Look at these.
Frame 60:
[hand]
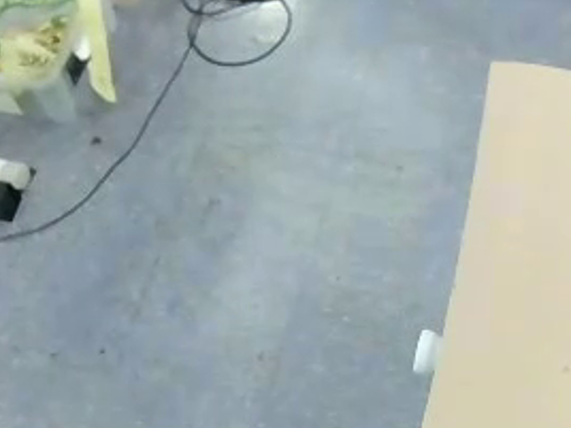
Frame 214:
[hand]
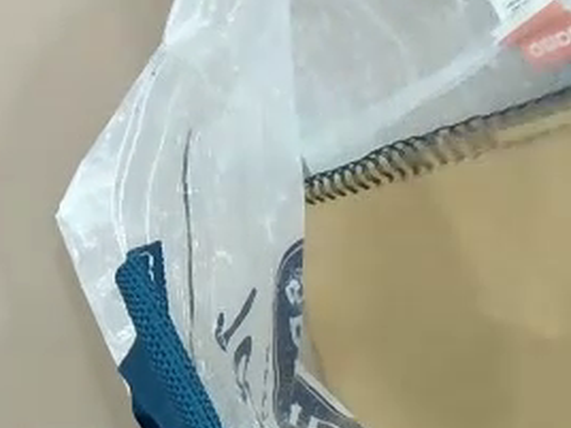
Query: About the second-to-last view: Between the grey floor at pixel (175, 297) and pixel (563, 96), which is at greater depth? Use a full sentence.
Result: Checking the grey floor at pixel (175, 297) against pixel (563, 96), the farther from the camera turns out to be the grey floor at pixel (175, 297).
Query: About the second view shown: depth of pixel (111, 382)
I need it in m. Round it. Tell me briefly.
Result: Looking through the camera, pixel (111, 382) is about 0.4 m away.
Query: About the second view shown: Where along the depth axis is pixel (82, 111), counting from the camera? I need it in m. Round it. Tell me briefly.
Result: The distance between the lens and pixel (82, 111) is 0.4 m.
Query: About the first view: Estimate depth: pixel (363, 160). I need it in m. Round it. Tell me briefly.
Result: The distance from the camera to pixel (363, 160) is 1.6 m.
